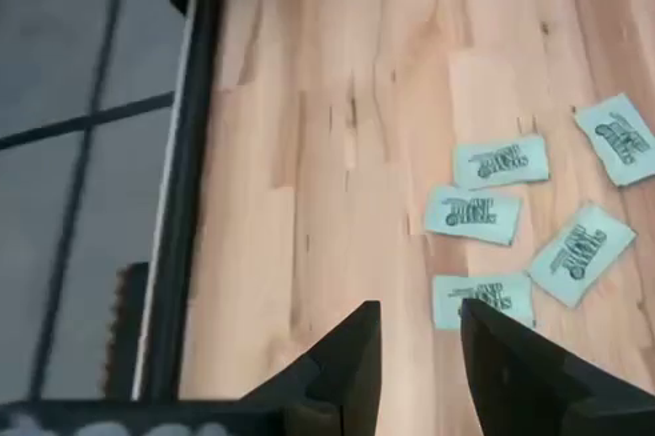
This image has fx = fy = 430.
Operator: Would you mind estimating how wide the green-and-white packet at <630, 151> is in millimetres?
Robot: About 35 millimetres, judging by the image.
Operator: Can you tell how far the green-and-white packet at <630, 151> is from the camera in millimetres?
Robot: That's 271 millimetres.
